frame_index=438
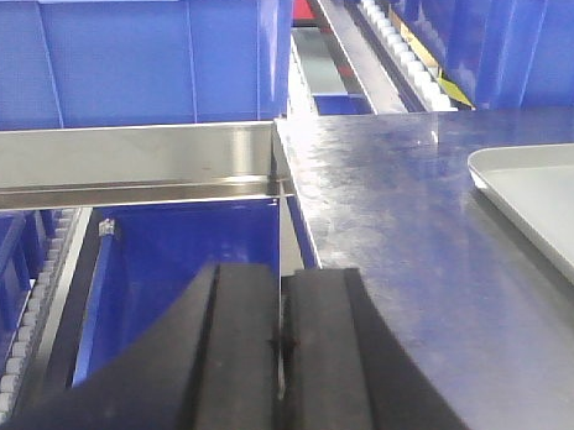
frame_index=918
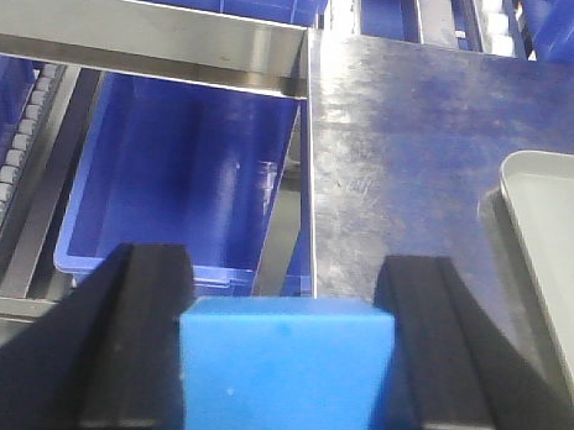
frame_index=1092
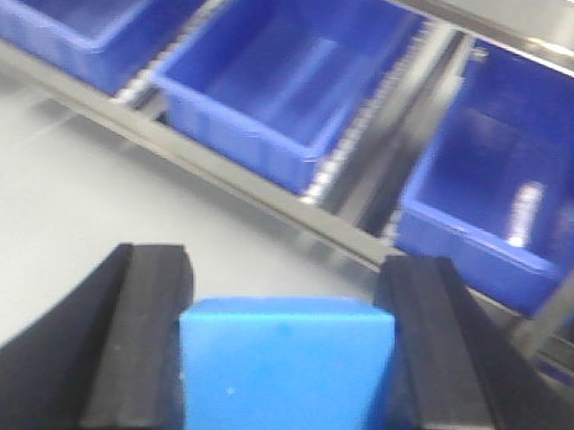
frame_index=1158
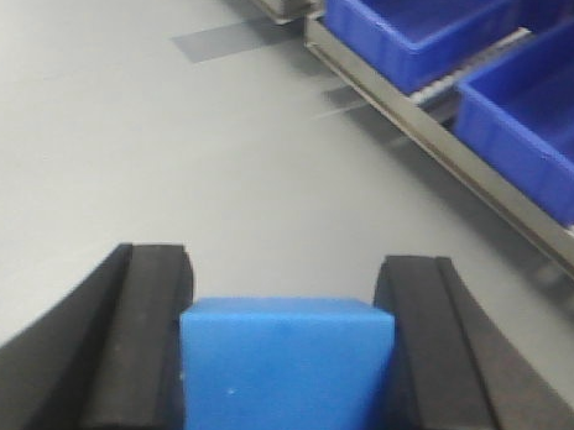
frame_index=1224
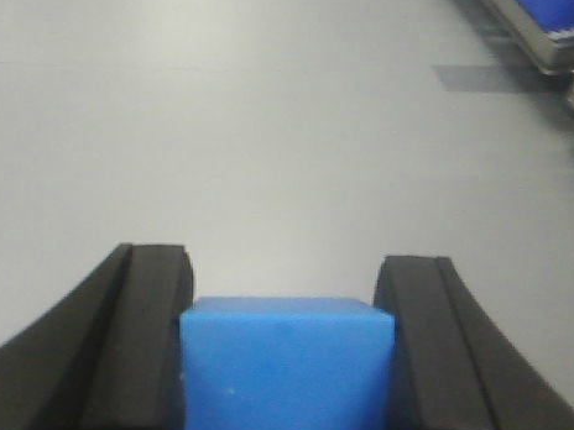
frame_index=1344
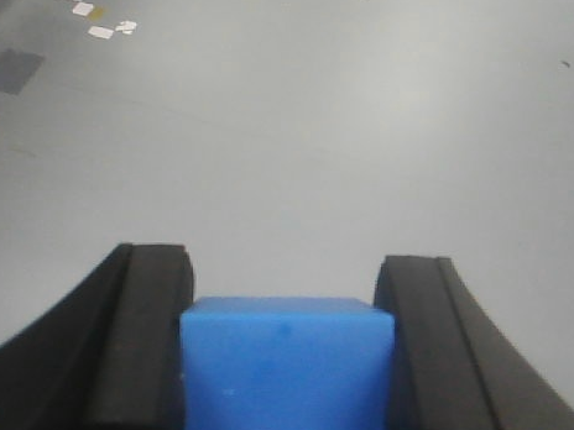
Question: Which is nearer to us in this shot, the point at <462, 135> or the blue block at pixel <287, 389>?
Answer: blue block at pixel <287, 389>

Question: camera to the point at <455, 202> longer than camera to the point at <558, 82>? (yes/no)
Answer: No

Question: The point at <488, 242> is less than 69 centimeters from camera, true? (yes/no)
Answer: No

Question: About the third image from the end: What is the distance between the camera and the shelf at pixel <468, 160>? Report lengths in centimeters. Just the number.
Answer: 139.9

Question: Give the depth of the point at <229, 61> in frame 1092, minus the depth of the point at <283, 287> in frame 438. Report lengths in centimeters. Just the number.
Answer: 120.5

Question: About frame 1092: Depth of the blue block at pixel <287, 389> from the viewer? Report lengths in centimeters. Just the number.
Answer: 10.3

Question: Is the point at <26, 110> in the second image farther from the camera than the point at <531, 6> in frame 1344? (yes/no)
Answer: No

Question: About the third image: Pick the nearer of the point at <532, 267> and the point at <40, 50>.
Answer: point at <532, 267>

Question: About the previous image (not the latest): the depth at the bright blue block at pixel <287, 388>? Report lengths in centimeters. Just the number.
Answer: 10.7

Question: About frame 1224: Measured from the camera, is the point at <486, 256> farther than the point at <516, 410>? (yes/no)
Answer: Yes

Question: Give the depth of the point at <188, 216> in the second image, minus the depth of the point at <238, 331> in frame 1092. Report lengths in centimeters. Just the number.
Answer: 92.0

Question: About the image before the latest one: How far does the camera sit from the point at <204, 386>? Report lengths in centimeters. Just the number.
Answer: 10.5

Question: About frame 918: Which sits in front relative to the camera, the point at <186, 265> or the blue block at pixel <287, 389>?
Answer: blue block at pixel <287, 389>

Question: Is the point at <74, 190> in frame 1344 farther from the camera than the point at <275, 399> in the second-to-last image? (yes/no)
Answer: Yes

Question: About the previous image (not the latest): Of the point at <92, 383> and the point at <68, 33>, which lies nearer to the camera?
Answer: point at <92, 383>

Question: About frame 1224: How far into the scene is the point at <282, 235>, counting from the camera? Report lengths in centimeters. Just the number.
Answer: 137.7

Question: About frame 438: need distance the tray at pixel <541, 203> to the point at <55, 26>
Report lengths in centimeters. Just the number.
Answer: 43.8

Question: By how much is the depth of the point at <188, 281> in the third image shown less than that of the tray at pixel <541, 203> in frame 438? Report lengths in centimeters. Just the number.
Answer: 33.3

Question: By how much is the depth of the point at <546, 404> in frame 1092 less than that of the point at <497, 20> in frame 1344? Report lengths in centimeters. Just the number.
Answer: 201.3

